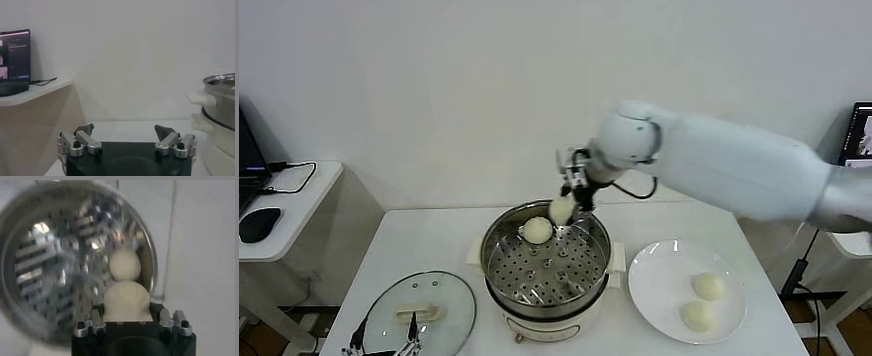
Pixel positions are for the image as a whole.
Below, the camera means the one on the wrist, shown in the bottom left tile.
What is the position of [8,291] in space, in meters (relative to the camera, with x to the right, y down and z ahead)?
(-0.189, 0.041, 0.274)

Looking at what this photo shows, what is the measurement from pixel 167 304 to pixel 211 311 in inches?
5.51

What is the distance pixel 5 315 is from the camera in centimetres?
22.8

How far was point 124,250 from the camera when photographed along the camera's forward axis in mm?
350

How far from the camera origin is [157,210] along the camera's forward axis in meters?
0.642

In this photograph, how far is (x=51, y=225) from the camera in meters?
0.333

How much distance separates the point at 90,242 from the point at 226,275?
0.419 metres

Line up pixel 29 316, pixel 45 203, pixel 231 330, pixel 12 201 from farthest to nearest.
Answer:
1. pixel 231 330
2. pixel 45 203
3. pixel 29 316
4. pixel 12 201

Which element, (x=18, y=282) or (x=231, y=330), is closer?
(x=18, y=282)

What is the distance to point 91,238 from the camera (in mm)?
362

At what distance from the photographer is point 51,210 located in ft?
1.104

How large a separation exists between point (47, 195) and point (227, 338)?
0.570 m

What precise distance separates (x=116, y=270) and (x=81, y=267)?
7.7 centimetres

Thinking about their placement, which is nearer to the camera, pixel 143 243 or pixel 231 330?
pixel 143 243

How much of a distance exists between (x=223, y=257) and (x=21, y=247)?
546 mm

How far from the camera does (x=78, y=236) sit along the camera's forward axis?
1.154 ft

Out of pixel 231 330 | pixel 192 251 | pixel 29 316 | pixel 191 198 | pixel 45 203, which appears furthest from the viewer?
pixel 191 198

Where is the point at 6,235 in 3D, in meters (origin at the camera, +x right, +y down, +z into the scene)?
(-0.195, -0.057, 0.278)

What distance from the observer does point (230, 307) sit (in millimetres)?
453

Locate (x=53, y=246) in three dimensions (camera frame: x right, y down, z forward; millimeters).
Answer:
(-131, -45, 328)

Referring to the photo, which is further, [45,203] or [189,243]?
[189,243]

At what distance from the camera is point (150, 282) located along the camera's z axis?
0.317 m

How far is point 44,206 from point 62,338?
26.0 centimetres
